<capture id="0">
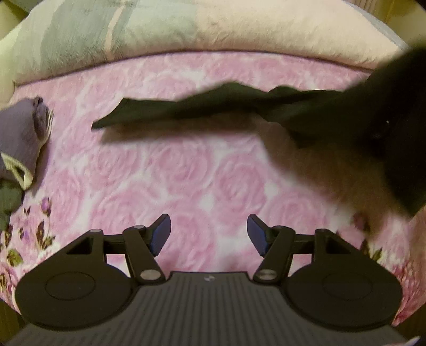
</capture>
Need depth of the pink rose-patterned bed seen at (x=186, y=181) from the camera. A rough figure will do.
About 33 centimetres.
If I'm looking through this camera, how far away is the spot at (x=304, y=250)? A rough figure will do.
About 9 centimetres.
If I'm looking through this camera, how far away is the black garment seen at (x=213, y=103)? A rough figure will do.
About 36 centimetres.
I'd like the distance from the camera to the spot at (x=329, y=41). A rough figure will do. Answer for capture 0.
About 43 centimetres.
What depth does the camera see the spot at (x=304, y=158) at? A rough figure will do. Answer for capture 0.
About 34 centimetres.
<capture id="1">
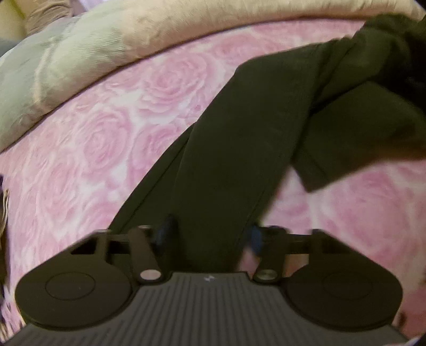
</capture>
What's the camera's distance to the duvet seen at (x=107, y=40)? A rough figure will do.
About 29 centimetres.
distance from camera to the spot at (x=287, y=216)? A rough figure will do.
About 16 centimetres.
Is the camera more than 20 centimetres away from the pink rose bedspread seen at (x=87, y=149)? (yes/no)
Yes.
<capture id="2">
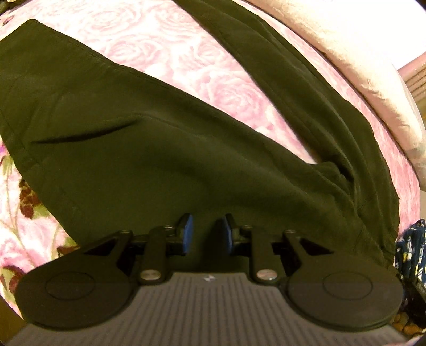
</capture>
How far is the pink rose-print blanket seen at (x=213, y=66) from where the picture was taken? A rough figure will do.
About 26 centimetres.
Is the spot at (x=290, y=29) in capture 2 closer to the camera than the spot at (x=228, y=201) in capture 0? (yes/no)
No.
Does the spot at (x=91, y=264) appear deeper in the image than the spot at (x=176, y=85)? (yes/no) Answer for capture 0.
No.
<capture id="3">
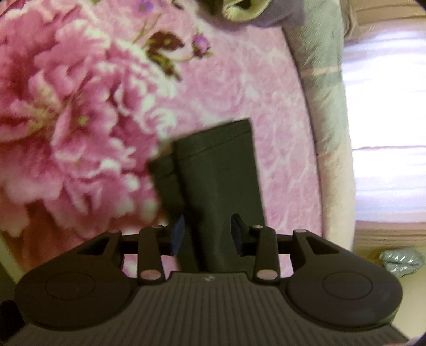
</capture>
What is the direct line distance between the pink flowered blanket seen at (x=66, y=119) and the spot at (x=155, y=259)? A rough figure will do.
About 12 centimetres.
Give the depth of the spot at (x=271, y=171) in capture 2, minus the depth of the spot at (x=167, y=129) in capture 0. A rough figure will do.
-19 centimetres.
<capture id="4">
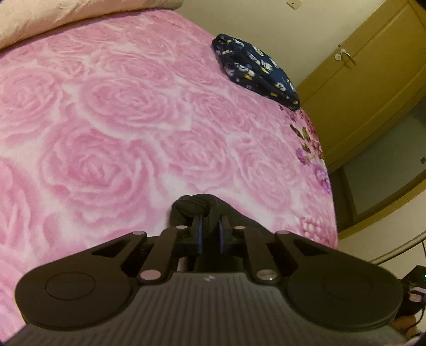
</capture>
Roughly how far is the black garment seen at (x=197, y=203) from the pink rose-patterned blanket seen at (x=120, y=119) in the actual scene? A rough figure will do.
About 15 centimetres.
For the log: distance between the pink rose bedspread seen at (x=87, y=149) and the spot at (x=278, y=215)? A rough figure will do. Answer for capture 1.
About 28 centimetres.
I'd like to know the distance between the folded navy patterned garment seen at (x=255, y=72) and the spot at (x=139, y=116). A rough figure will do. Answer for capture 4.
About 38 centimetres.
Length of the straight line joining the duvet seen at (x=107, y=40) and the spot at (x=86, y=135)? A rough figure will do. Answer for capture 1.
About 20 centimetres.
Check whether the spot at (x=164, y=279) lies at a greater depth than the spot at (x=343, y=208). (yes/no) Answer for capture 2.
No.
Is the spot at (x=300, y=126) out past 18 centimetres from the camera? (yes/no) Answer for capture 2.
Yes.
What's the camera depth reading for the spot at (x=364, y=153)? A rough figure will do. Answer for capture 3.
About 141 centimetres.
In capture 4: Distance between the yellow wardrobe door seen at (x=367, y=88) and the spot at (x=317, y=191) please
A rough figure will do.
About 135 centimetres.
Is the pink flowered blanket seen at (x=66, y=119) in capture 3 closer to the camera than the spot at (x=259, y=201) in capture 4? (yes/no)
Yes.
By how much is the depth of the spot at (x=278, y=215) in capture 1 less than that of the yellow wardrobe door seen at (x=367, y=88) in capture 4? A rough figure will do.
90 centimetres.
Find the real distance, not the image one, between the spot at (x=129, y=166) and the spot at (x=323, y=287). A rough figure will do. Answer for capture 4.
About 20 centimetres.
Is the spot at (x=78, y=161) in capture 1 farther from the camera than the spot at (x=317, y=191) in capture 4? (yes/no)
No.
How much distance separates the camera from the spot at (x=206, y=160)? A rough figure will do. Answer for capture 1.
About 17 centimetres.
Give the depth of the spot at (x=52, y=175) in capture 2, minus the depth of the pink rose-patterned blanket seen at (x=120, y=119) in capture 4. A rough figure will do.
-10 centimetres.
